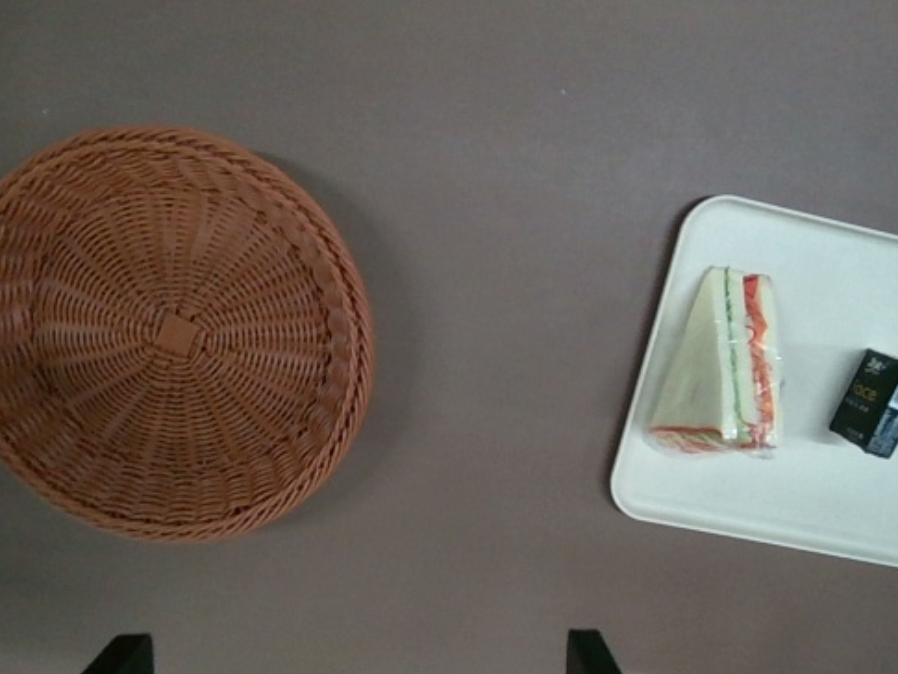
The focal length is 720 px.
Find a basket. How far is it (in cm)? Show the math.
Position in the image: (158, 315)
Endpoints: (158, 128), (158, 539)
Span in pixels = 539 - 128 = 411 px
Physical span ≈ 29.1 cm
Depth = focal length * physical span / span in pixels = 720 * 29.1 / 411 = 51.0 cm
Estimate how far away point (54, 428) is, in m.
0.533
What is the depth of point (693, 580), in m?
0.615
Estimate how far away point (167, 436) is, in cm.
54.9
